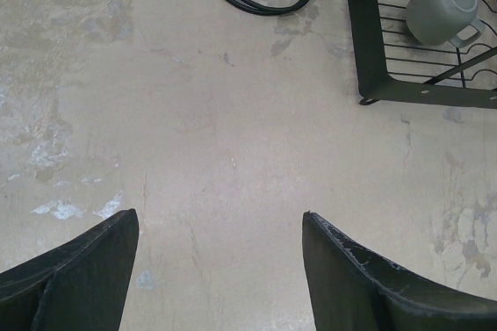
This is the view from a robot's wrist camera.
How much further along its pointing direction must the tool tip go to reach the level of the small grey mug?
=> ~32.0 centimetres.
How far sideways must you move the gripper to be aligned with the small grey mug?
=> 23.6 centimetres right.
